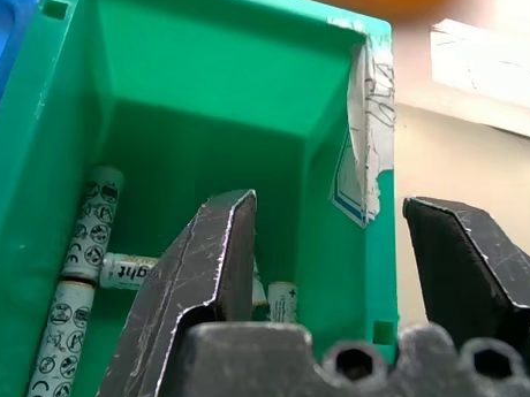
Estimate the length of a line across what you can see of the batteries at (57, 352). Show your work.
Actual size: about 1.3 cm
Edge pixels: (39, 347), (78, 358)
Size in the image = sqrt((78 - 39)^2 + (358 - 347)^2) = 41 px
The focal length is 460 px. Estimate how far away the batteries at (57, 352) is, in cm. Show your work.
Distance from the camera = focal length * actual size / size in the image = 460 * 1.3 / 41 = 14.6 cm
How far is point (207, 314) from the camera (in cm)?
6.2
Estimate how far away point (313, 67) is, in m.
0.176
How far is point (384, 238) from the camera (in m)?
0.130
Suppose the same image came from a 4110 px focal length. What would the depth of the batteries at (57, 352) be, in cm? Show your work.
Distance from the camera = focal length * actual size / size in the image = 4110 * 1.3 / 41 = 130.3 cm
